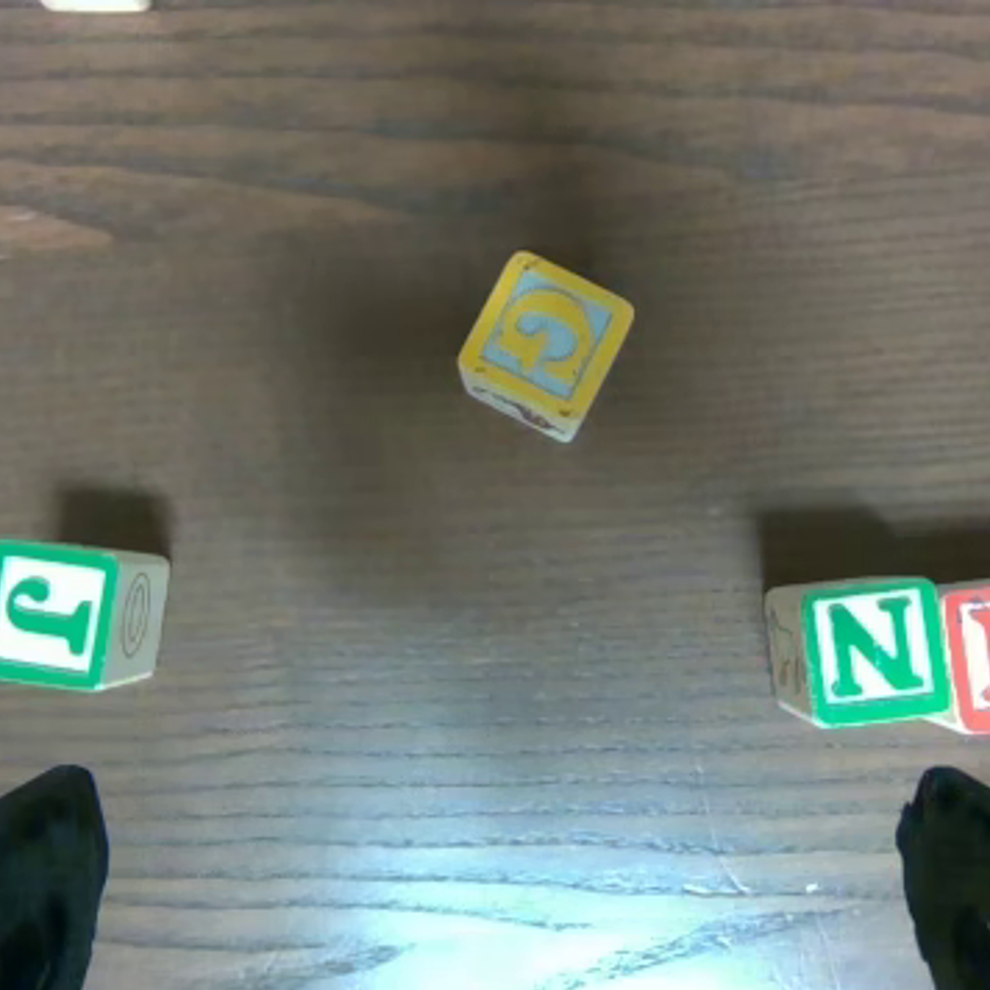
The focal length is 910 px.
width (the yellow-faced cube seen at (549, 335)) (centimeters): 3.0
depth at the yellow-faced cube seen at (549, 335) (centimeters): 19.8
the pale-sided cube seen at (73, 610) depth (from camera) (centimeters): 19.6
